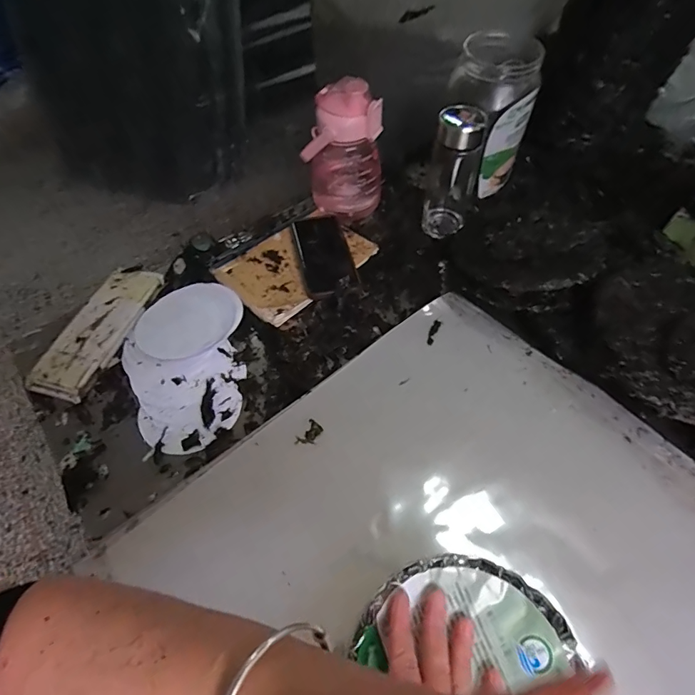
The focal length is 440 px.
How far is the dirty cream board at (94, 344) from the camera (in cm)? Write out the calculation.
Edges: (150, 271), (46, 396)
Real size ~ 21.5 cm
Apparent size = sqrt((150 - 46)**2 + (396 - 271)**2) = 163 px
Depth = focal length * real size / apparent size = 440 * 21.5 / 163 = 58.0 cm
